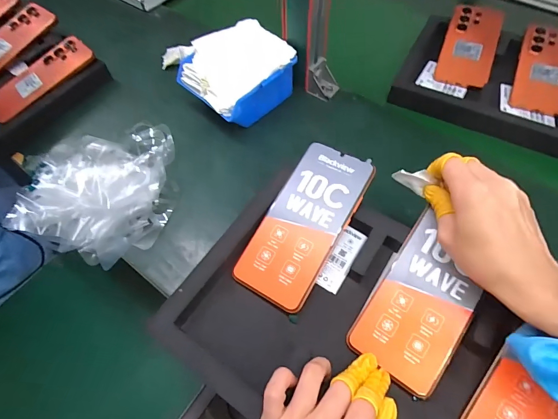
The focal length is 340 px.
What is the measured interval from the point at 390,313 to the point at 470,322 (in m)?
0.065

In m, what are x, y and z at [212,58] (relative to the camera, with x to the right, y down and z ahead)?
(-0.092, -0.206, 0.464)

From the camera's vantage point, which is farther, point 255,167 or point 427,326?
point 255,167

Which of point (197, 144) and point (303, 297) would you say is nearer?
point (303, 297)

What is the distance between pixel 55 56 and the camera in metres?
0.518

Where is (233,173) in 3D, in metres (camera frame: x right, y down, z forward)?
(-0.063, -0.050, 0.466)

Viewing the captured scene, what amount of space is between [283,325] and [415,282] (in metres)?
0.127

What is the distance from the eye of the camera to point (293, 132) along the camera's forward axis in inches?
19.22

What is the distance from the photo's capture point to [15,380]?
0.623 meters

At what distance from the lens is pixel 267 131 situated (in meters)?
0.493

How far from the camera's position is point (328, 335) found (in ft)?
1.010

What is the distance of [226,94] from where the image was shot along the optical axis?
451 millimetres

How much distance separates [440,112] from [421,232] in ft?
0.826

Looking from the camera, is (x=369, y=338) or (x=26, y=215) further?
(x=26, y=215)

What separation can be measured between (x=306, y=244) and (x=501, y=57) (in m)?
0.458

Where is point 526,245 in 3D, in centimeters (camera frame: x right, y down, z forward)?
(17.8, 2.6, 24.3)

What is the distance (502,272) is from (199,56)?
43.7cm

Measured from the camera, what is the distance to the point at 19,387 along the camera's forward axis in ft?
2.051

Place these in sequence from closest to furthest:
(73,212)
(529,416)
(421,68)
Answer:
(529,416) < (73,212) < (421,68)

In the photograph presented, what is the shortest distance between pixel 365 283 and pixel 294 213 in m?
0.100

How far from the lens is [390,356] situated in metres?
0.291

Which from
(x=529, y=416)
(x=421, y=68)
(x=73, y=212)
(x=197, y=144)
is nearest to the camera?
(x=529, y=416)

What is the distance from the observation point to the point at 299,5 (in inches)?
16.20
